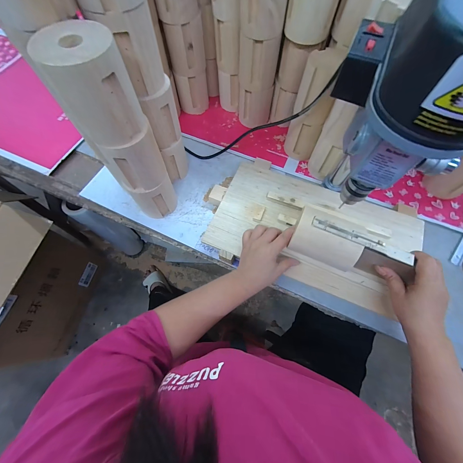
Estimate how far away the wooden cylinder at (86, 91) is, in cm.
26.4
